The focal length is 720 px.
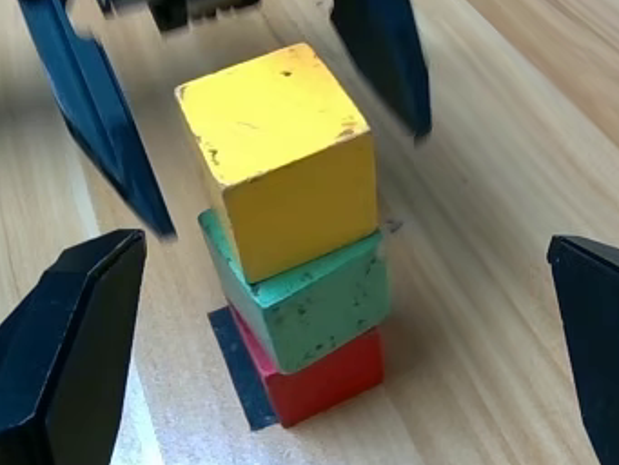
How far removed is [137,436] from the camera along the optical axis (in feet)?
0.814

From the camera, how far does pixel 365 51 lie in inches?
8.61

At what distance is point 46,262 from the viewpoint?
11.91 inches

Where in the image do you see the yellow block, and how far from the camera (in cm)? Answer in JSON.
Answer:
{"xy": [275, 157], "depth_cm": 16.9}

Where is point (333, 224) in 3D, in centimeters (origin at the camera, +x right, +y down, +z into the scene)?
(0.6, -0.2, 18.9)

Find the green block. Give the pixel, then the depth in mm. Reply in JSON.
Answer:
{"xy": [309, 296], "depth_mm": 195}

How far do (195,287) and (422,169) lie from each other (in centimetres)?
10.8

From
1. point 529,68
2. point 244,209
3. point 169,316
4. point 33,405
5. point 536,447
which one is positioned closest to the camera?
point 33,405

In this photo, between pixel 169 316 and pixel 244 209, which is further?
pixel 169 316

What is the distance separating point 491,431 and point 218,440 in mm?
90

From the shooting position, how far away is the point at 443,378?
246mm

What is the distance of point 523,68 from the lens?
33.9 cm

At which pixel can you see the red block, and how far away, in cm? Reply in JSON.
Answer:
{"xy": [324, 371], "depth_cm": 22.7}

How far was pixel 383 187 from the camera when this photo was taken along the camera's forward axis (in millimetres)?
306

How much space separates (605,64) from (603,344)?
258 mm

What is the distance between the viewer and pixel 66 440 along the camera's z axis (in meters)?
0.087

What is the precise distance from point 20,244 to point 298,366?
16.0cm

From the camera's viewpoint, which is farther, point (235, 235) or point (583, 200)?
point (583, 200)

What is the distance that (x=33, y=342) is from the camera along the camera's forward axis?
0.090m

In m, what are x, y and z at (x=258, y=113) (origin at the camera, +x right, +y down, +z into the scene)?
(-0.013, -0.030, 0.180)
